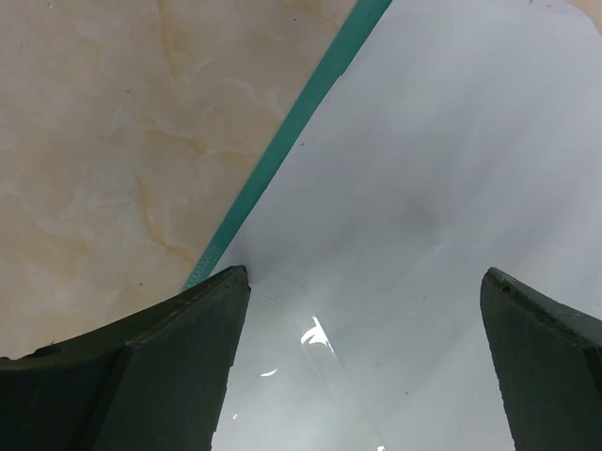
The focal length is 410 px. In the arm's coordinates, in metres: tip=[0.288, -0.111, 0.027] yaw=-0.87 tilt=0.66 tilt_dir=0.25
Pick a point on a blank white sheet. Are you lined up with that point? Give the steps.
Blank white sheet: at (489, 154)
Where the gripper would land, going straight down: (345, 261)
Error right in the picture: about 0.062 m
Error up in the picture: about 0.041 m
Picture right, in the arm's axes = (cos(yaw), sin(yaw)) = (cos(-0.87), sin(-0.87)) = (0.645, -0.764)
Picture up, in the arm's axes = (-sin(yaw), cos(yaw)) = (0.764, 0.645)
Move = error right * picture right + error up * picture up = 0.062 * (0.645, -0.764) + 0.041 * (0.764, 0.645) = (0.071, -0.021) m
New position = tip + move = (0.288, -0.111) + (0.071, -0.021) = (0.359, -0.132) m
Distance to move = sqrt(0.071^2 + (-0.021)^2) = 0.074 m
Lined up (within 0.02 m)? 0.074 >= 0.02, so no
